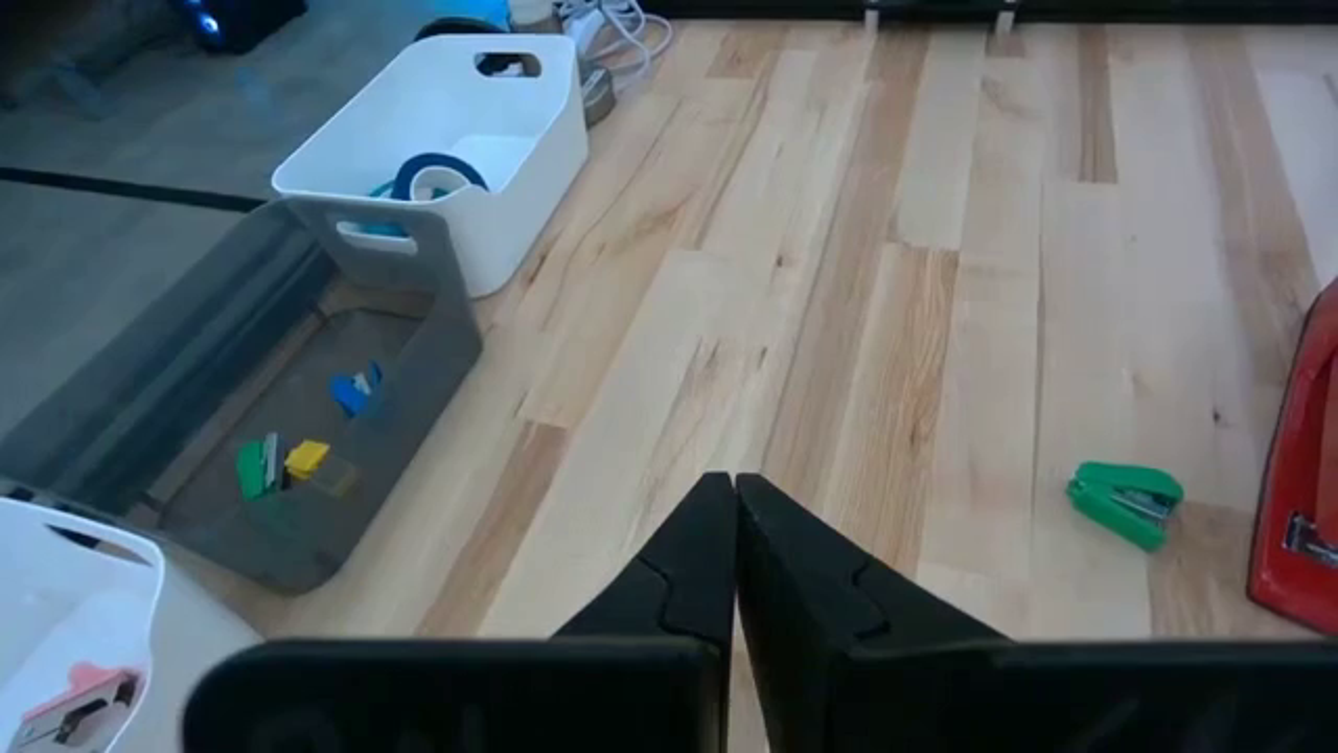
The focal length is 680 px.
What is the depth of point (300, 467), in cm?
33.8
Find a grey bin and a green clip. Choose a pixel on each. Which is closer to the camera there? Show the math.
Grey bin: at (295, 306), depth ≈ 42.9 cm
Green clip: at (1125, 494), depth ≈ 28.0 cm
Comparison: 28.0 < 42.9
Closer to the camera: green clip
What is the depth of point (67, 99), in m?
2.865
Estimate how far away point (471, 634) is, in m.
0.296
